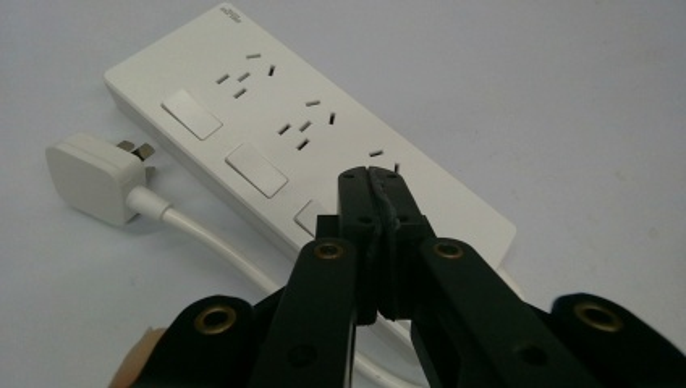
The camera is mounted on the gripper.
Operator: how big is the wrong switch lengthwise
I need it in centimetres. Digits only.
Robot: 3
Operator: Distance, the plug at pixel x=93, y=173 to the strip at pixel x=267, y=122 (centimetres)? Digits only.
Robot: 8
